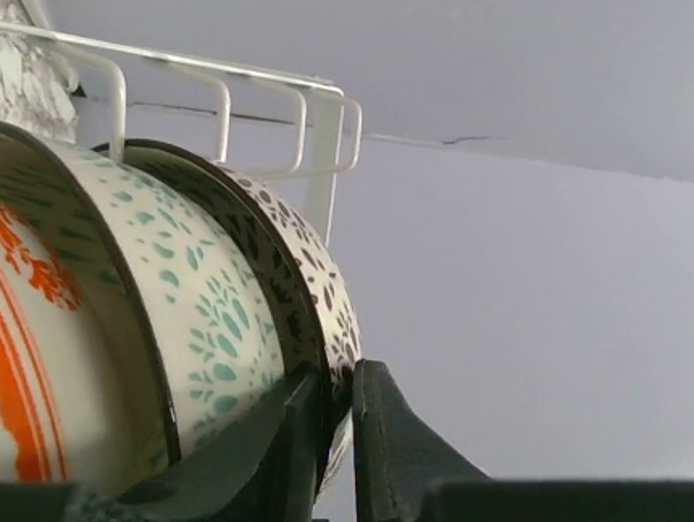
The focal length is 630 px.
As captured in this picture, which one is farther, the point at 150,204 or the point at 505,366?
the point at 505,366

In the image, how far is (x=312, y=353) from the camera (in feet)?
0.45

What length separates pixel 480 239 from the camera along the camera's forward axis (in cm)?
71.5

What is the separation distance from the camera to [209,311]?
11.2 centimetres

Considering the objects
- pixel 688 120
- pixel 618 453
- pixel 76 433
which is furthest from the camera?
pixel 618 453

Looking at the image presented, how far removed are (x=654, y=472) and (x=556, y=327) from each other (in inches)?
7.67

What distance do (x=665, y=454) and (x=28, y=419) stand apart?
74.9 centimetres

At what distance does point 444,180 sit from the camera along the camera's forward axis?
2.378ft

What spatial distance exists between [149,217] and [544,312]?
2.129ft

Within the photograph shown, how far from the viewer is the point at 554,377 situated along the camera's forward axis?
691 mm

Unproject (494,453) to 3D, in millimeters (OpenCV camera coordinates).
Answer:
(159, 206, 663)

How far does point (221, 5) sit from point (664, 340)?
0.59 metres

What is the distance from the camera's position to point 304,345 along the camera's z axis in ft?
0.45

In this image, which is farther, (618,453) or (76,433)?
(618,453)

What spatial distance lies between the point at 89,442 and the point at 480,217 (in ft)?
2.17

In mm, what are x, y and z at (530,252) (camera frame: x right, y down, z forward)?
(210, -9, 720)

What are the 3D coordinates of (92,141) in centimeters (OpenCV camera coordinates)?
(-26.3, -12.3, 66.8)

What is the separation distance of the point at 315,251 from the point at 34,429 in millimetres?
78

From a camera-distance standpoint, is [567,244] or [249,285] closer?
[249,285]

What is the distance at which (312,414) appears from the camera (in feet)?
0.40

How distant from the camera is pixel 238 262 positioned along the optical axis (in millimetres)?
130

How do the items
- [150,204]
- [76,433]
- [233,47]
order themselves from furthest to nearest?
[233,47] > [150,204] > [76,433]

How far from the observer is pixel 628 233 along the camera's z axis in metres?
0.74
